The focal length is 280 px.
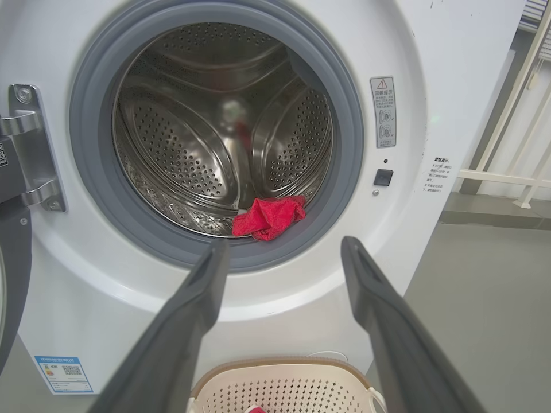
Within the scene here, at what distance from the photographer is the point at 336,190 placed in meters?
0.368

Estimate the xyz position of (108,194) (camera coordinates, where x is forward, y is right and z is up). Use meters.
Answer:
(0.336, -0.198, 0.014)

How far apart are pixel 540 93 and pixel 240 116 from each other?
58.45 inches

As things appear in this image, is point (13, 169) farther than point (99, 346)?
No

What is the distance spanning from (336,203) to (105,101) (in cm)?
29.3

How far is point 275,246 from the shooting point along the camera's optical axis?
413mm

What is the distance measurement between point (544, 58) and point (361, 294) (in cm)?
168.5

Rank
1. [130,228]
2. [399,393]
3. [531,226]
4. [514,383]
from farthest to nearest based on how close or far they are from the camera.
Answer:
[531,226]
[514,383]
[130,228]
[399,393]

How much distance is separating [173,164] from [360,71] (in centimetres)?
50.2

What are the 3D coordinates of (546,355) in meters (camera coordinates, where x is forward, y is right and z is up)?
(0.683, 0.702, -0.390)

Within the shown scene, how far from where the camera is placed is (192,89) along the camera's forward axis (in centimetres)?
60.4

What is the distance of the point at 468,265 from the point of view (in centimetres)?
100.4

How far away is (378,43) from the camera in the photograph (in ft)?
0.937

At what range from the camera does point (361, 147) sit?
0.341m

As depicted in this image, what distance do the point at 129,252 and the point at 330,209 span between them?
27.5 centimetres

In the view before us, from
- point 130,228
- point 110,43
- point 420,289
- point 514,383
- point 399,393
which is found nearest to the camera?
point 399,393

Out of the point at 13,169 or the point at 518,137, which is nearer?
the point at 13,169

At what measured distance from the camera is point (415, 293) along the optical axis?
85.1cm

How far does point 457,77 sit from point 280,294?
37.1 cm

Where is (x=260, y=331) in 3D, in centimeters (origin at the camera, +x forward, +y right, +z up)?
(45.6, -2.3, -20.1)

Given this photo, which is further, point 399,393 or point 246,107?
point 246,107

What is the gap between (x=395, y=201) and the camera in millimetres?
384

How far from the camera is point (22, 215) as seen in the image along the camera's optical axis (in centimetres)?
28.1
